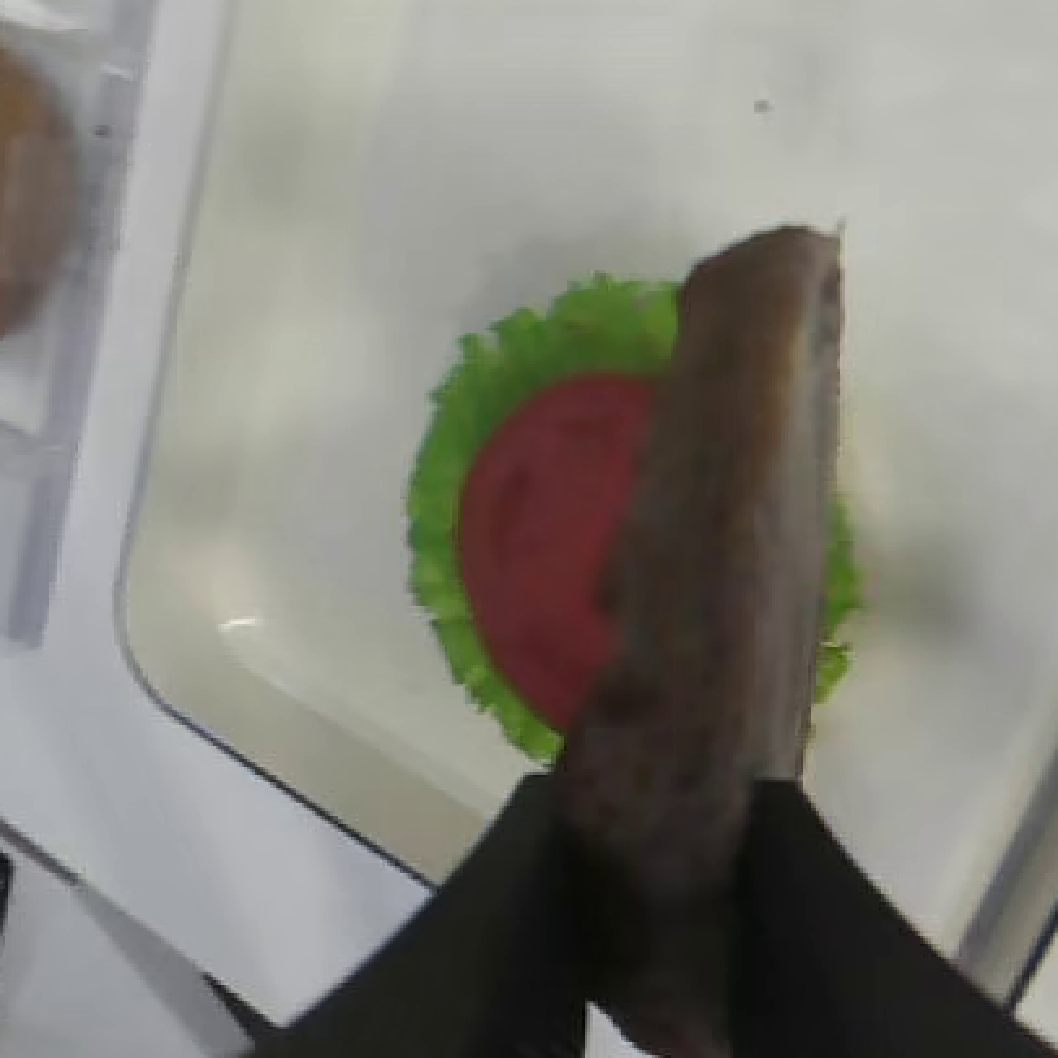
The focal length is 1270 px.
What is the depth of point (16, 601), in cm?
40.6
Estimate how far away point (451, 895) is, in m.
0.09
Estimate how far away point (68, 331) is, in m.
0.38
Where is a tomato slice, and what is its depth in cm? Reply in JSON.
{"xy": [547, 495], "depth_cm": 28.8}
